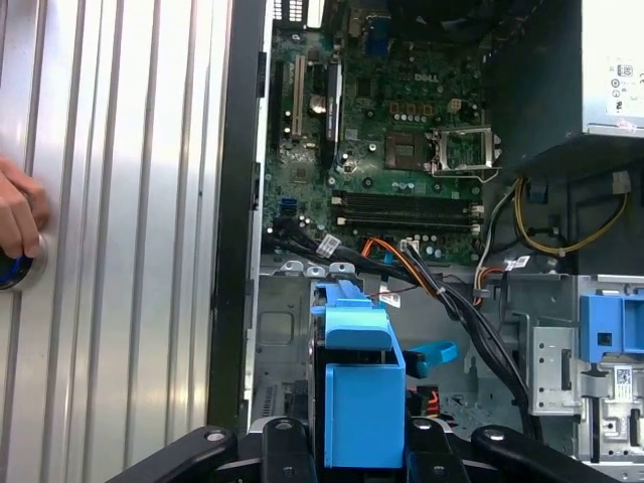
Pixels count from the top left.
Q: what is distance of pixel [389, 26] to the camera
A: Approximately 373 millimeters.
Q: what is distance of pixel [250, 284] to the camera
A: Approximately 252 millimeters.
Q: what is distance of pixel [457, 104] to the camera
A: Approximately 425 millimeters.
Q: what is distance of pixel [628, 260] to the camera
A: Approximately 366 millimeters.
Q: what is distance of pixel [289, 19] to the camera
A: Approximately 414 millimeters.
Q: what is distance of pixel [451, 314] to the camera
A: Approximately 364 millimeters.
